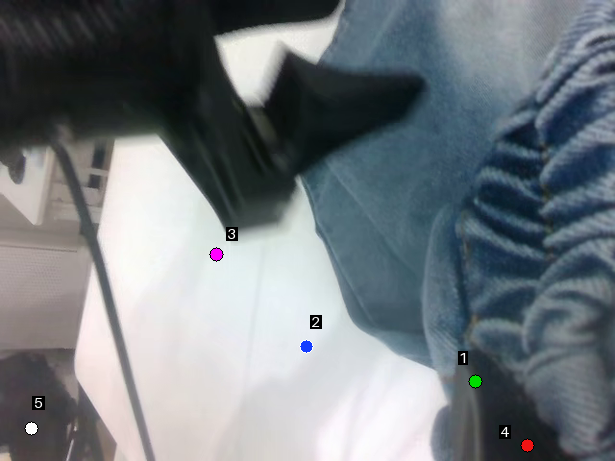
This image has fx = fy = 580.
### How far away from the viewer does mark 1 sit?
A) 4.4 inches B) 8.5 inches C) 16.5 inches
A

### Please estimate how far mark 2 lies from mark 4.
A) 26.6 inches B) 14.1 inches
B

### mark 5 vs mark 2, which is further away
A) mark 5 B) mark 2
A

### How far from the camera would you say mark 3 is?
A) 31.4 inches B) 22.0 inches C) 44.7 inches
B

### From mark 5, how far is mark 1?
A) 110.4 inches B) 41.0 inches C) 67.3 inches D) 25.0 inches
A

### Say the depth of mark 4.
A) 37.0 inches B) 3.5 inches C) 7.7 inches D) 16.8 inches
B

